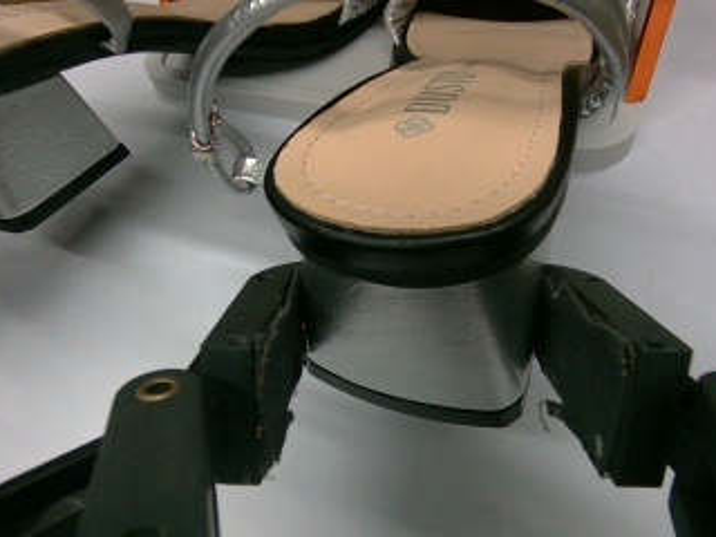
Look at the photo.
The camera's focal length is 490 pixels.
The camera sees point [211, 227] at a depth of 20.0 cm.
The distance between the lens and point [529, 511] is 12.6 cm.
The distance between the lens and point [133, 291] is 18.8 cm.
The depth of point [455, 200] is 6.8 cm.
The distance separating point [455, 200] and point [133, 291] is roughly 15.7 cm.
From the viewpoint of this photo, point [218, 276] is 18.6 cm away.
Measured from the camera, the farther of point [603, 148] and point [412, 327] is point [603, 148].
